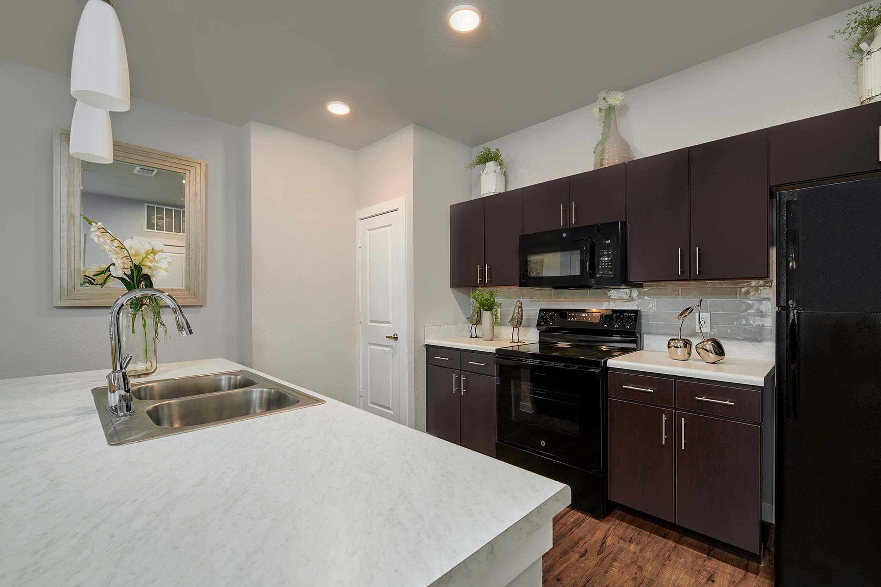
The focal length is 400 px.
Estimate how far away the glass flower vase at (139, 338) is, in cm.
180.0
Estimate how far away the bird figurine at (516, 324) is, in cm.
318.0
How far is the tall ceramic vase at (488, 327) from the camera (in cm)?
329.7
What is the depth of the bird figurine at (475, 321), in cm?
349.2
